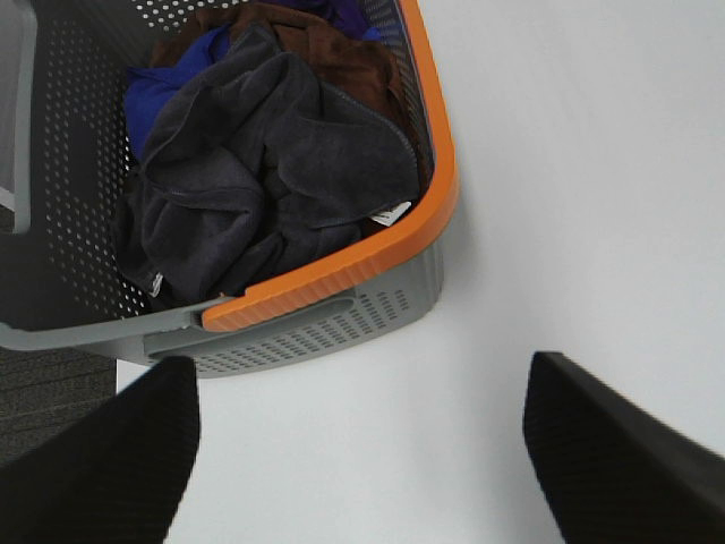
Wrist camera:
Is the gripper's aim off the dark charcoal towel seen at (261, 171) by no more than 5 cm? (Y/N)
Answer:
N.
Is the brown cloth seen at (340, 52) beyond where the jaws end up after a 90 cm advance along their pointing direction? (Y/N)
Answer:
N.
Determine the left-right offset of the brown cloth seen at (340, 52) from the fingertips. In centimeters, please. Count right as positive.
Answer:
-1.0
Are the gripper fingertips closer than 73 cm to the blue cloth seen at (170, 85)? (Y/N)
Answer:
Y.
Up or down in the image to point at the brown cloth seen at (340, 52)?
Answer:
up
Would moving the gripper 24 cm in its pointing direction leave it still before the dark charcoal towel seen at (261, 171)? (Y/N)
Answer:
Y.
